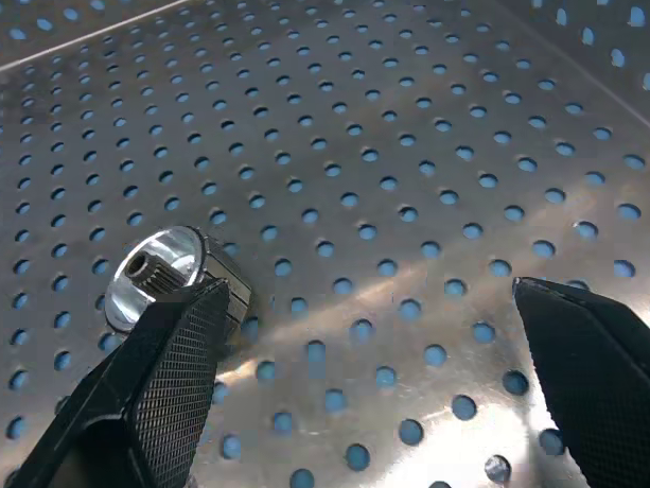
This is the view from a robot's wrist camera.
does point (142, 399) sit further than 0.02 meters away from the lens
(Y/N) Answer: Y
For point (112, 240) and point (390, 468), whose distance to the camera is larger? Answer: point (112, 240)
Can you tell how far point (181, 448) is from the camera? In meters, please. Number only. Answer: 0.072
Camera distance of point (2, 56)? In meters, please. Number only. Answer: 0.272
What distance is point (208, 466) from the camera at? In meters, please. Number only. Answer: 0.132
How much distance lies between point (142, 399) and point (390, 468), point to point? In meters, please. Number only. Answer: 0.088
distance point (181, 448) and point (112, 240)
In meters, please. Number only. Answer: 0.141
